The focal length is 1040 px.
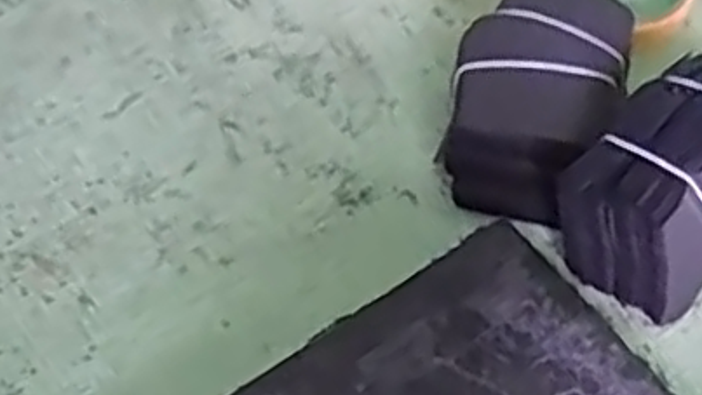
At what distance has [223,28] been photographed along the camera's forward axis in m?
0.583

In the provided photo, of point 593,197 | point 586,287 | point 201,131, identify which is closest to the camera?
point 593,197

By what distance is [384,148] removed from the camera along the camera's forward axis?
531 millimetres

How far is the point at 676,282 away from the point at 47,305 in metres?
0.281

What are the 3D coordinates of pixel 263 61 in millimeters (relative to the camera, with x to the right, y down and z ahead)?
(-45, -72, 569)

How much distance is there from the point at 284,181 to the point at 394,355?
0.409 ft

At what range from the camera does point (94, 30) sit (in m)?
0.579

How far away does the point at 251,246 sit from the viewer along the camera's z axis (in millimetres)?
500

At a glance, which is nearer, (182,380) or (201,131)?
(182,380)

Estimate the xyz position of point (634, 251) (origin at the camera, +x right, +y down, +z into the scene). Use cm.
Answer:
(12.3, 2.3, 44.0)

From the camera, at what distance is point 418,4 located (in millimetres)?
598

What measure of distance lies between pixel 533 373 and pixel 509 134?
11.4 centimetres

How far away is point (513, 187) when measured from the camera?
0.490m

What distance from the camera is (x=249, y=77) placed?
561 mm

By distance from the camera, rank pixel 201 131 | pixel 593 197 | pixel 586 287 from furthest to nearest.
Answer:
pixel 201 131 > pixel 586 287 > pixel 593 197

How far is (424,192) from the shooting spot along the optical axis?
516 mm

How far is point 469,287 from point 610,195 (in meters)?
0.074

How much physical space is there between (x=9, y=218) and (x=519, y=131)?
24.3cm

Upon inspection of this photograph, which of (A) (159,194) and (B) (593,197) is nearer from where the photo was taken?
(B) (593,197)

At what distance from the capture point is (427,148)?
0.531m

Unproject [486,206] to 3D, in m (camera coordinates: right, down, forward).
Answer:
(0.066, 0.004, 0.500)

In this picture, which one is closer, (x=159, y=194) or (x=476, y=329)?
(x=476, y=329)

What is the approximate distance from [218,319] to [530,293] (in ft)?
0.461
